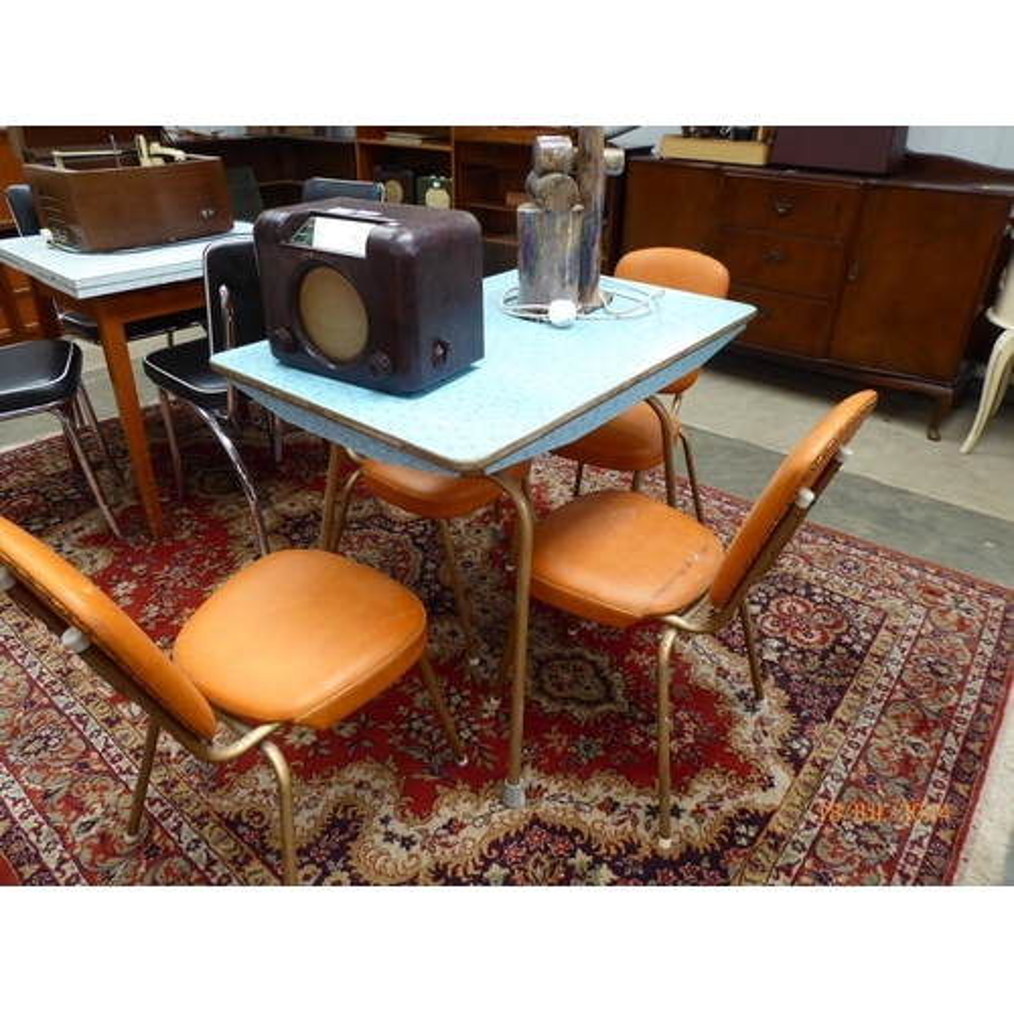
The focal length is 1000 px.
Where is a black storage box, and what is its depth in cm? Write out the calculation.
Location: (840, 149)
Opposite edges: (771, 147), (903, 151)
Apparent span = sqrt((903 - 771)^2 + (151 - 147)^2) = 132 px
Real span: about 36.7 cm
Distance from the camera = focal length * real span / apparent span = 1000 * 36.7 / 132 = 278.0 cm
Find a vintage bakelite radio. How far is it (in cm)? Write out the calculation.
Location: (372, 291)
Opposite edges: (258, 262), (481, 317)
Apparent span = sqrt((481 - 258)^2 + (317 - 262)^2) = 230 px
Real span: about 33.4 cm
Distance from the camera = focal length * real span / apparent span = 1000 * 33.4 / 230 = 145.2 cm
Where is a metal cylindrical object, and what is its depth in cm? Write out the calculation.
Location: (548, 256)
Opposite edges: (546, 307), (550, 211)
Apparent span = sqrt((550 - 546)^2 + (307 - 211)^2) = 96 px
Real span: about 16.8 cm
Distance from the camera = focal length * real span / apparent span = 1000 * 16.8 / 96 = 175.0 cm
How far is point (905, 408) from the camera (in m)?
3.121
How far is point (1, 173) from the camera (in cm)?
327.4
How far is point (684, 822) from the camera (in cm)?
165.6
